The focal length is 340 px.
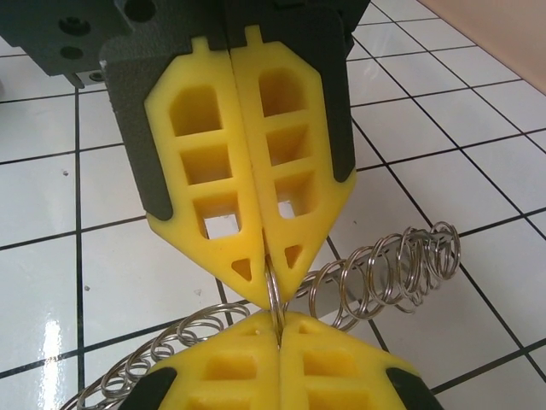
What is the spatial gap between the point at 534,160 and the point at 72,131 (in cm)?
51.2

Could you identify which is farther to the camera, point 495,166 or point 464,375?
point 495,166

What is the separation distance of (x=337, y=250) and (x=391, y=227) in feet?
0.195

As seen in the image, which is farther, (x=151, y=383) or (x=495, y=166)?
(x=495, y=166)

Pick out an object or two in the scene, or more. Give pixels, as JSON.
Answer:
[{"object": "keyring", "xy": [401, 265]}]

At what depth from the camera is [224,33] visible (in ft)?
0.236

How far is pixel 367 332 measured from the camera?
248mm

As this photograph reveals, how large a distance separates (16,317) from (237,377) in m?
0.239

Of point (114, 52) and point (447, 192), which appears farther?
point (447, 192)

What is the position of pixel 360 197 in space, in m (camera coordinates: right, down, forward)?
(0.085, -0.010, 0.327)

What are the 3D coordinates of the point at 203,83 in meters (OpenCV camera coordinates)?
(-0.015, -0.027, 0.072)

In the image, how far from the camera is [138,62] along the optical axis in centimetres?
6.9

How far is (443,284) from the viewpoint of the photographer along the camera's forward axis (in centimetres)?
27.6

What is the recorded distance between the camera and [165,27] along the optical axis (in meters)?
0.070

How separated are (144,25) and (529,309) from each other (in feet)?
1.081

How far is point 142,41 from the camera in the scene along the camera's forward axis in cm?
6.9

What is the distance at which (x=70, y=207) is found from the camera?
11.54 inches

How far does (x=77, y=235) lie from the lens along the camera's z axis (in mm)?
277
